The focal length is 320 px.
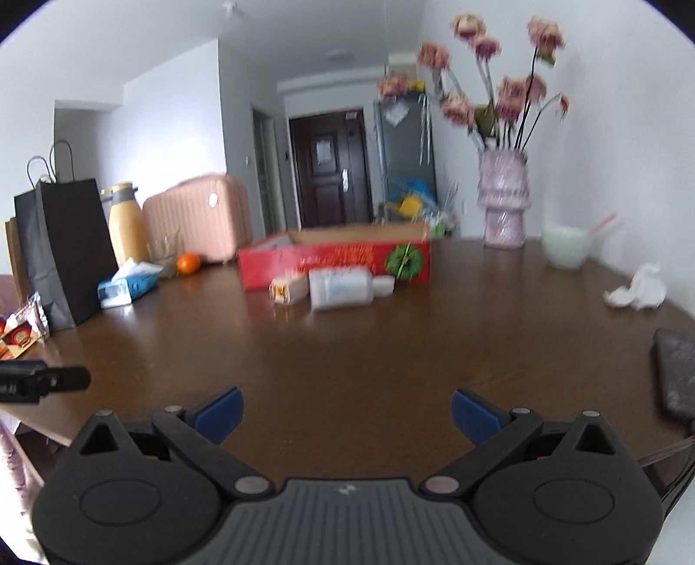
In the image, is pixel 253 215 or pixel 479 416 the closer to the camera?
pixel 479 416

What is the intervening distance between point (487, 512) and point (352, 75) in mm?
5069

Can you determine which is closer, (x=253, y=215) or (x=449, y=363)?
(x=449, y=363)

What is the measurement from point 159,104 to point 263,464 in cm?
376.2

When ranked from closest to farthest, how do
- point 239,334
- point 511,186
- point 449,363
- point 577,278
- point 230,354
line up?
1. point 449,363
2. point 230,354
3. point 239,334
4. point 577,278
5. point 511,186

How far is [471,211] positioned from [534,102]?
1.33m

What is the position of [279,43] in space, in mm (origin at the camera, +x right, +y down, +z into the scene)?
(-760, -2957, 2544)

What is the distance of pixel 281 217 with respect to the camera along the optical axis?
4.27 m

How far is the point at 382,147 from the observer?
2.93 metres

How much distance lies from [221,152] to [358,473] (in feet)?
10.44

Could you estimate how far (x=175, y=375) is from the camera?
305 millimetres

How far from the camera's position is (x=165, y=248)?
2.540 feet

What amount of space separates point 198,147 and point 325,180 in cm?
242.0

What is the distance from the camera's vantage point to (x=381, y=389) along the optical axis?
10.24 inches

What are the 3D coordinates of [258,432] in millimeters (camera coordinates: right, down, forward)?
(-67, 88, 222)

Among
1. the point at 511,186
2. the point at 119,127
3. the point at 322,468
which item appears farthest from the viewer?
the point at 119,127

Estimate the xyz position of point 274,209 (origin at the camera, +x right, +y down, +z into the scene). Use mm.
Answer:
(-1016, -1445, 4212)

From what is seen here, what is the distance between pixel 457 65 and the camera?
1413 mm

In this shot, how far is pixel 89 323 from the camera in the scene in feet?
1.66

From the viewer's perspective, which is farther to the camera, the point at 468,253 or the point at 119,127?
the point at 119,127

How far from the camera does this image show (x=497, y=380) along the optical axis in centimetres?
24.8

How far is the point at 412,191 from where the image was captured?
266.3 cm

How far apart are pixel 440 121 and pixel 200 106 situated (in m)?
2.27
